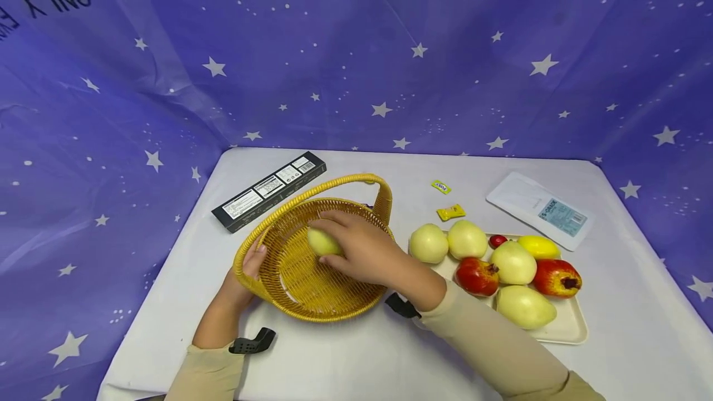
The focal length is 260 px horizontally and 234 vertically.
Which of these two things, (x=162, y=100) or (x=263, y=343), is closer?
(x=263, y=343)

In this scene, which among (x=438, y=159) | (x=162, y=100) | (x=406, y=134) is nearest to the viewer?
(x=162, y=100)

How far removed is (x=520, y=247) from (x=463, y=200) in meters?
0.168

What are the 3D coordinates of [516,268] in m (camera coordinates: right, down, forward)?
(0.280, 0.134, 0.462)

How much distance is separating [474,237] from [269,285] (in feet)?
1.263

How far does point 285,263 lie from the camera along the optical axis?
0.529 meters

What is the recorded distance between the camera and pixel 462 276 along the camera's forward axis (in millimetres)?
462

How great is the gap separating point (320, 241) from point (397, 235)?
0.741 ft

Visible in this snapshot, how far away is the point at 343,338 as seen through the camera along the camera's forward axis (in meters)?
0.455

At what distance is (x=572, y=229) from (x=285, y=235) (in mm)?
613

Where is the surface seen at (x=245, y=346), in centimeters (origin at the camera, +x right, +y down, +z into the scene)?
(-17.5, 25.3, 40.9)

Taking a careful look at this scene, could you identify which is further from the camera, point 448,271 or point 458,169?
point 458,169

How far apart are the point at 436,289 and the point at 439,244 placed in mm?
182

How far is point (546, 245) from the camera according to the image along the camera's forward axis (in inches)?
19.49

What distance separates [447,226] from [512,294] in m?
0.190

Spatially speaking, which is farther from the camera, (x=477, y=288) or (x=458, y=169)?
(x=458, y=169)

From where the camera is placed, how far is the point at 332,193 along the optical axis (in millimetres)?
746

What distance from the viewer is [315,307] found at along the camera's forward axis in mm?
480

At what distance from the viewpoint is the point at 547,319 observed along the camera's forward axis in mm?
419

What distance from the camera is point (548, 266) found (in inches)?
18.52

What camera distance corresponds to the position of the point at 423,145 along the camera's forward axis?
0.690 m

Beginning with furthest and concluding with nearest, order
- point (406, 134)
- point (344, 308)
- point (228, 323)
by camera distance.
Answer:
point (406, 134)
point (344, 308)
point (228, 323)

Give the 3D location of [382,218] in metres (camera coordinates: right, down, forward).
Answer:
(0.045, 0.035, 0.477)
